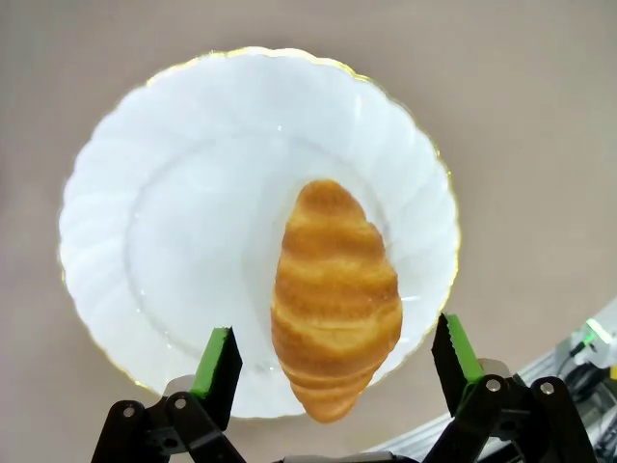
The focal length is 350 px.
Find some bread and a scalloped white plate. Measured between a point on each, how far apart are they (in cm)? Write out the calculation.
Bread: pixel (336, 294), depth ~ 15.5 cm
Scalloped white plate: pixel (174, 193), depth ~ 16.4 cm
Offset in the image plane ~ 9.2 cm
Depth offset = 16.4 - 15.5 = 0.9 cm
Distance = sqrt(offset in the image plane**2 + depth offset**2) = sqrt(9.2**2 + 0.9**2) = 9.2 cm
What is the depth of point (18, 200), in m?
0.156
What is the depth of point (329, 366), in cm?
15.9
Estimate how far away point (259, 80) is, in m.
0.144
